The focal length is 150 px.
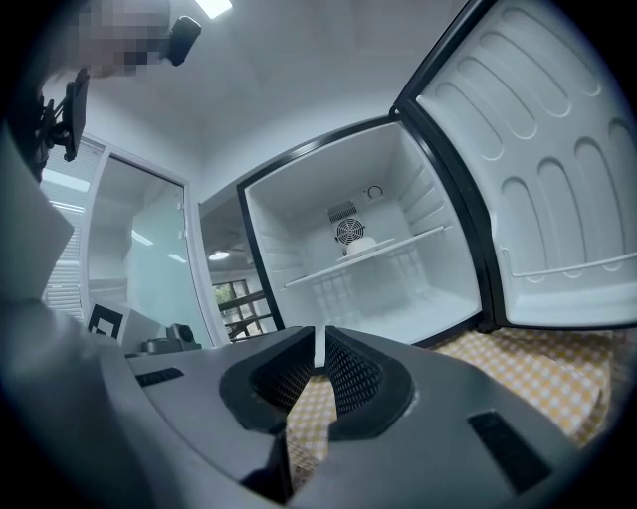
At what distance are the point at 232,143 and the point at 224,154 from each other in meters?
0.150

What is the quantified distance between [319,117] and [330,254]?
1.479 meters

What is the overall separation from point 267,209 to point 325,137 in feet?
0.727

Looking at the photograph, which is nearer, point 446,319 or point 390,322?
point 446,319

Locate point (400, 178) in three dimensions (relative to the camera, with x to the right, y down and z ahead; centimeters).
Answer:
(21.0, -19.7, 33.5)

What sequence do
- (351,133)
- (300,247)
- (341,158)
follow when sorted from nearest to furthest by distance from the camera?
(351,133)
(341,158)
(300,247)

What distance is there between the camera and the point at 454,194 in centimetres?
19.1

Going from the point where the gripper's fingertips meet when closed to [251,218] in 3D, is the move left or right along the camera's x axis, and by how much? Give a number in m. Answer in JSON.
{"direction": "left", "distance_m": 0.139}

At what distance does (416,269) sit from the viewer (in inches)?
16.00

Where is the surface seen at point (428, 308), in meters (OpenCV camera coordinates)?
(0.255, 0.126, 0.294)

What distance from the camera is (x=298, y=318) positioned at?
1.028ft

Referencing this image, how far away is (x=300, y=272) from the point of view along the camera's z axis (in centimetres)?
43.0

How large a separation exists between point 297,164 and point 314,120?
138.9 centimetres

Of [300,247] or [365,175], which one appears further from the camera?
[300,247]

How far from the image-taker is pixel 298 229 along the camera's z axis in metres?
0.498

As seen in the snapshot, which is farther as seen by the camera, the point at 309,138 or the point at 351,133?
the point at 309,138

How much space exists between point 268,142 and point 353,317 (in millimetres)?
1617

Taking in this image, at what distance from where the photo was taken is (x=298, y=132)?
1180 millimetres

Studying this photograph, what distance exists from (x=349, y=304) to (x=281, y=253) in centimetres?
26.3

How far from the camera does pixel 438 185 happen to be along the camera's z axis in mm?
217

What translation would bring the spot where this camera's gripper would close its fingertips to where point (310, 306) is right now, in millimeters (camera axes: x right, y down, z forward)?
(-17, 89, 292)

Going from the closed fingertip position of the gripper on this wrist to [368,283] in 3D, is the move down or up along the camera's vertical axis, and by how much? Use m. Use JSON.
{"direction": "down", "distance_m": 0.036}

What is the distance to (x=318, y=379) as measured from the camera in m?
0.274

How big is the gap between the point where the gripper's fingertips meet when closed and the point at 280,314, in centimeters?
20.0

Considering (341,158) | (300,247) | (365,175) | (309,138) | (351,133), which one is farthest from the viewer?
(309,138)

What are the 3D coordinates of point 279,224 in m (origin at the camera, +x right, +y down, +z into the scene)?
(-0.111, -0.086, 0.410)

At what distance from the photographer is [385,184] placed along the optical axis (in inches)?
16.80
